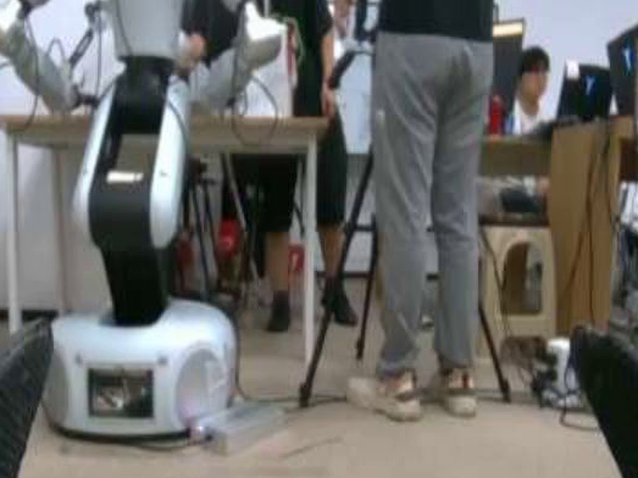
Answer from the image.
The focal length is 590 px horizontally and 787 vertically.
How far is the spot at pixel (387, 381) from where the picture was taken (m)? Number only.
1.6
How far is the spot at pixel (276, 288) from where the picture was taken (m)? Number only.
2.5
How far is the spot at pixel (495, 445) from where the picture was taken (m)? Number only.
1.5
